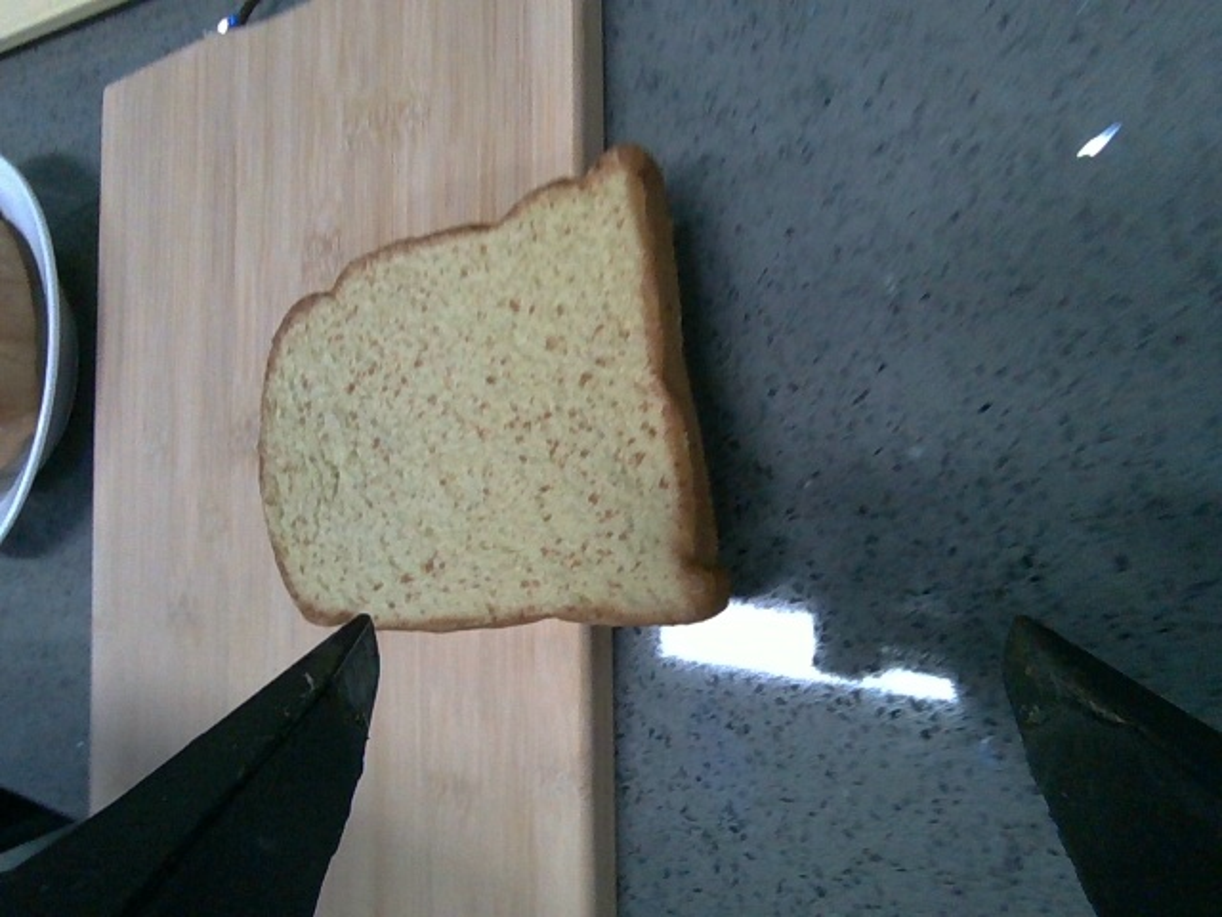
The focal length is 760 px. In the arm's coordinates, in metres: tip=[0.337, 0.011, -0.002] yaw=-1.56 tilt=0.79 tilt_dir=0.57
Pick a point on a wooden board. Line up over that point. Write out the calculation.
Wooden board: pixel (337, 128)
Going straight down, the gripper lands at: (832, 604)
Offset right in the image ≈ -0.156 m
Offset up in the image ≈ 0.154 m
Image right, in the arm's axes = (cos(yaw), sin(yaw)) = (cos(-1.56), sin(-1.56)) = (0.011, -1.000)
Image up, in the arm's axes = (-sin(yaw), cos(yaw)) = (1.000, 0.011)
Move = offset right × image right + offset up × image up = -0.156 × (0.011, -1.000) + 0.154 × (1.000, 0.011) = (0.152, 0.158) m
Target = tip + move = (0.337, 0.011) + (0.152, 0.158) = (0.489, 0.169) m
Distance to move = √(0.152² + 0.158²) = 0.219 m
Lined up before moving (within 0.02 m)? 0.219 ≥ 0.02, so no
